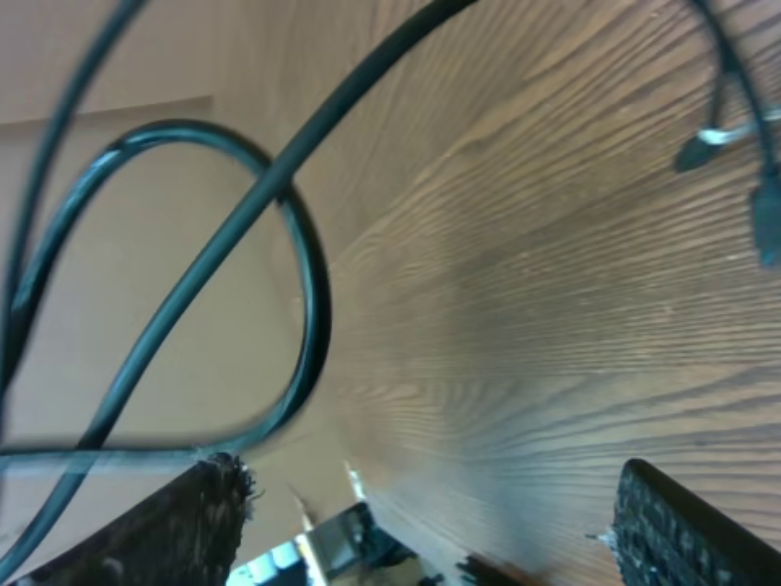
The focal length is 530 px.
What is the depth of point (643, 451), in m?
0.292
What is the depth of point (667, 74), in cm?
20.7
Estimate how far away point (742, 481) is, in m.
0.242
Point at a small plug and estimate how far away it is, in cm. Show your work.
Position in the image: (776, 202)
Edges: (775, 172), (780, 265)
Apparent size = √((780 - 775)² + (265 - 172)²) = 93 px
Physical size ≈ 3.4 cm
Depth = focal length × physical size / apparent size = 530 × 3.4 / 93 = 19.4 cm
